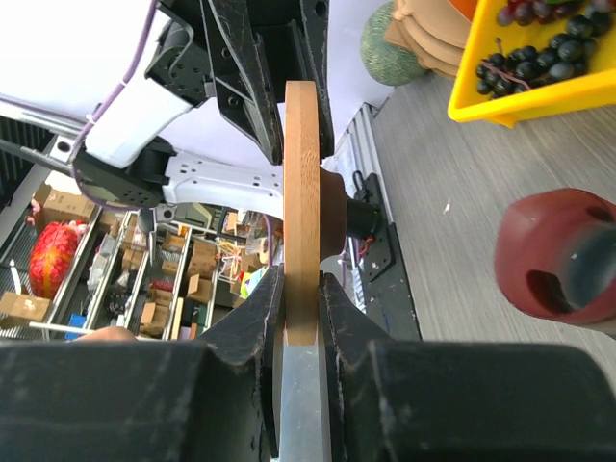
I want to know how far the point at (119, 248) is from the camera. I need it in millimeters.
4044 millimeters.
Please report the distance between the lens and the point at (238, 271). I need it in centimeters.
384.7 centimeters.
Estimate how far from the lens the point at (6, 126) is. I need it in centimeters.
316.3 centimeters.
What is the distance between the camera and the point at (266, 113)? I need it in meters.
0.199 meters.
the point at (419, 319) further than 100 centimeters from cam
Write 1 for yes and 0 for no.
0
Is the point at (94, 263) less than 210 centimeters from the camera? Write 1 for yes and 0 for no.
0
